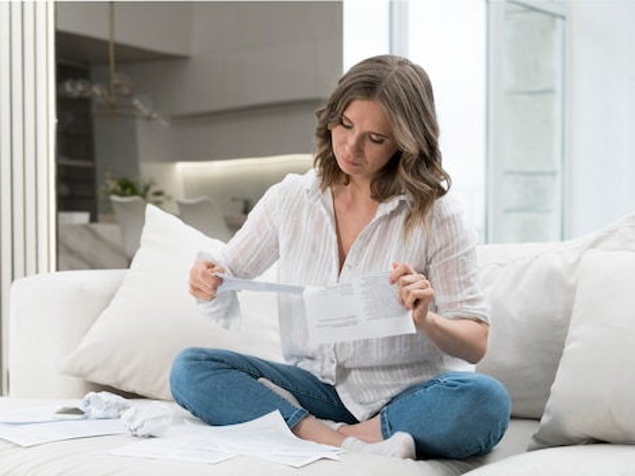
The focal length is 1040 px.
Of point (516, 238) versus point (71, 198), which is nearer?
point (71, 198)

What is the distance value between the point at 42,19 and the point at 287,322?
2.11 metres

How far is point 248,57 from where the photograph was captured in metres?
4.25

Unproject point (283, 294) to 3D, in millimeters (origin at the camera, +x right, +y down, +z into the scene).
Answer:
(-66, 110, 2030)

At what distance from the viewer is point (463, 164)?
5.38 metres

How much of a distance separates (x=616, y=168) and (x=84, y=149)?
3.18 meters

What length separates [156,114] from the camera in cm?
404

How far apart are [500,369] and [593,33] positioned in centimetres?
412

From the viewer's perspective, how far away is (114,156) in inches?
153

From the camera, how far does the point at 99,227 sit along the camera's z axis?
3.84 meters

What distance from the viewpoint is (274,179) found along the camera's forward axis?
4235mm

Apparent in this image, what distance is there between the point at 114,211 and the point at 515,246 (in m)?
1.97

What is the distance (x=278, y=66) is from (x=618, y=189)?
2.39 metres

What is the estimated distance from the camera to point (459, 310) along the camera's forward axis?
1861 mm

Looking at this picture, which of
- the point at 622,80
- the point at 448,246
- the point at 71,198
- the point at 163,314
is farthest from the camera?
the point at 622,80

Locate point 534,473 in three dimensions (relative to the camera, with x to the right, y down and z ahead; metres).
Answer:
(0.31, 0.34, 1.49)

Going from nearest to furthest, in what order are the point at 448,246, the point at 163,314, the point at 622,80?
the point at 448,246 < the point at 163,314 < the point at 622,80

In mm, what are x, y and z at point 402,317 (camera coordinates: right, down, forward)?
(143, 132, 1749)

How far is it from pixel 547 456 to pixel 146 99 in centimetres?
275

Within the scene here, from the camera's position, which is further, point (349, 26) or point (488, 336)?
point (349, 26)

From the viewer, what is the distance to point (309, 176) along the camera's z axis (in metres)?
2.08

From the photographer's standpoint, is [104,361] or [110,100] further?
[110,100]

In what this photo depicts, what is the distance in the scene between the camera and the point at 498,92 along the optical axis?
5586 mm
